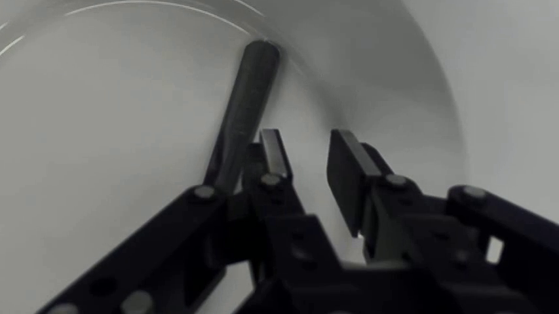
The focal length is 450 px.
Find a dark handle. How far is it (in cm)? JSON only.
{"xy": [261, 54], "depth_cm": 18.8}
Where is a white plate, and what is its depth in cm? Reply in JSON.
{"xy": [22, 84], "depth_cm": 18.9}
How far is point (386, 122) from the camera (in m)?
0.19
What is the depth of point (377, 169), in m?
0.13
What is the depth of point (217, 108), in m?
0.19
